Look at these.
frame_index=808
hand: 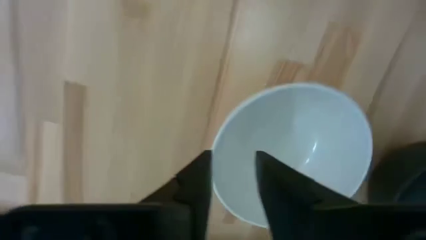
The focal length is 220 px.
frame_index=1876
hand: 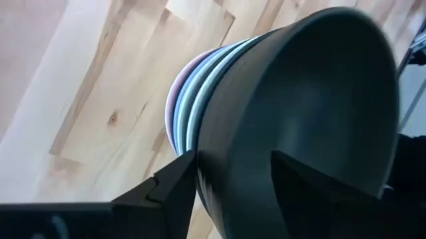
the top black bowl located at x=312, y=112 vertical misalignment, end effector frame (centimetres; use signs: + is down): -0.2
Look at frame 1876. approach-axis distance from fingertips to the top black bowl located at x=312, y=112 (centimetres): 7.0
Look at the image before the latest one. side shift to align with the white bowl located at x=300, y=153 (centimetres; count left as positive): -9.6
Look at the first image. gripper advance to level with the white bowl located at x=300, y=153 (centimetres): 14.1
